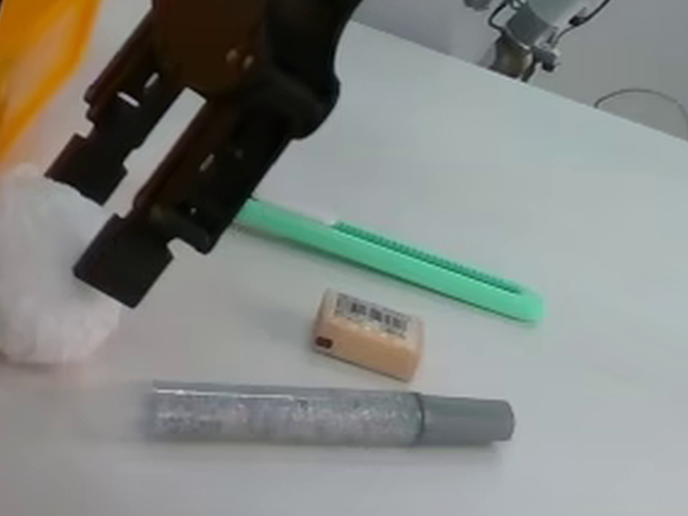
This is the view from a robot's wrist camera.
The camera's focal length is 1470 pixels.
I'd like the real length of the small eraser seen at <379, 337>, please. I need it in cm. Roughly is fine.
3 cm.
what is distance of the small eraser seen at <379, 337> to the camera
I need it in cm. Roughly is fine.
44 cm.
